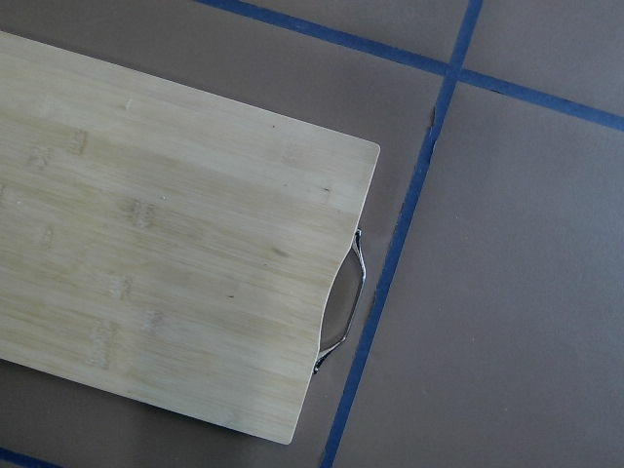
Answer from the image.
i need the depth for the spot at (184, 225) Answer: Approx. 33.5 centimetres
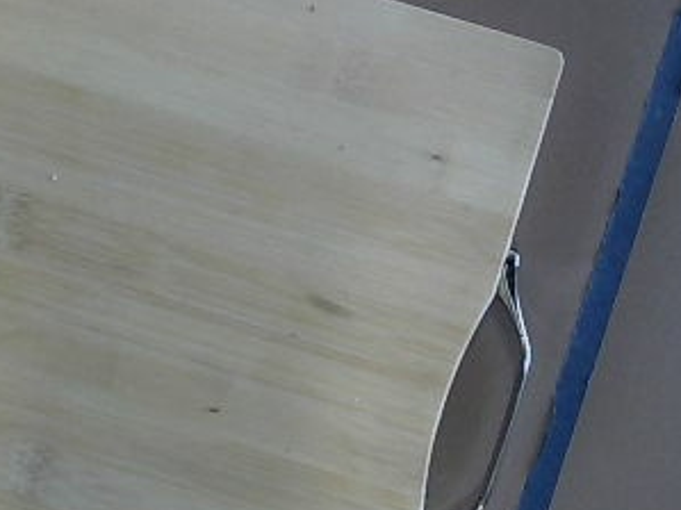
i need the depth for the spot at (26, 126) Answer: Approx. 33.9 centimetres
